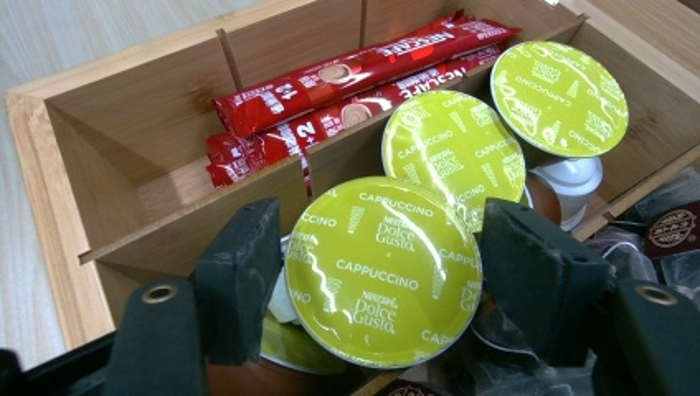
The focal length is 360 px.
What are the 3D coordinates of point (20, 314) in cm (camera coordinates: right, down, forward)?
(-15.0, 5.3, 16.3)

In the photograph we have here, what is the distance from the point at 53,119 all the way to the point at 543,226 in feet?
0.513

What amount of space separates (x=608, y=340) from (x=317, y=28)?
0.160 meters

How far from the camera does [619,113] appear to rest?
13.3cm

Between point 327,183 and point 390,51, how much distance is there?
0.071m

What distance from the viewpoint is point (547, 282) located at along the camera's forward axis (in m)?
0.067

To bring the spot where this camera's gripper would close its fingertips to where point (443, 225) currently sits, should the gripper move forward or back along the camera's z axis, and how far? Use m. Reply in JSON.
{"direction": "back", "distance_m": 0.025}

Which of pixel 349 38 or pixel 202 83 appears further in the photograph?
pixel 349 38

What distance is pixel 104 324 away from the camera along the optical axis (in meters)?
0.093

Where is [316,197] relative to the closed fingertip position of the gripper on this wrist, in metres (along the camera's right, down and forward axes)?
(-0.022, -0.007, 0.029)

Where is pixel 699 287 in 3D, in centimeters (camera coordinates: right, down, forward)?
(10.9, 2.8, 11.1)

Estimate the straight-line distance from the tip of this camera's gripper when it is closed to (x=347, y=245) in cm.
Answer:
2.9

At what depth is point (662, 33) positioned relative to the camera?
5.71 inches

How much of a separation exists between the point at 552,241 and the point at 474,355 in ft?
0.248

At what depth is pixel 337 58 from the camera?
0.543 ft

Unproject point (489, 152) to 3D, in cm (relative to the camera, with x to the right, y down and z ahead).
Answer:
(4.9, -1.6, 12.6)

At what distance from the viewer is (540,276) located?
68 millimetres

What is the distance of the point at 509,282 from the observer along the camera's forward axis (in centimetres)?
8.0

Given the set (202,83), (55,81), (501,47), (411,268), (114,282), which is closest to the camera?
(411,268)

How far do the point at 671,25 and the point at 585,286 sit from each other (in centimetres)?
14.5

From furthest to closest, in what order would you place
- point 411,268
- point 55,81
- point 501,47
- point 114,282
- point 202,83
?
1. point 501,47
2. point 202,83
3. point 55,81
4. point 114,282
5. point 411,268

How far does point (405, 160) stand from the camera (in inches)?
4.68

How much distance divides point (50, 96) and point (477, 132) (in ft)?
0.502

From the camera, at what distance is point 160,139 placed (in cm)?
16.9

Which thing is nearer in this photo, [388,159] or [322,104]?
[388,159]

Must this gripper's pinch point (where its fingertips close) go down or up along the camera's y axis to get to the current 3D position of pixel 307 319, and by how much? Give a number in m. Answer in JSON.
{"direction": "down", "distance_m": 0.020}

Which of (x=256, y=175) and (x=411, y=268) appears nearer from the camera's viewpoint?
(x=411, y=268)
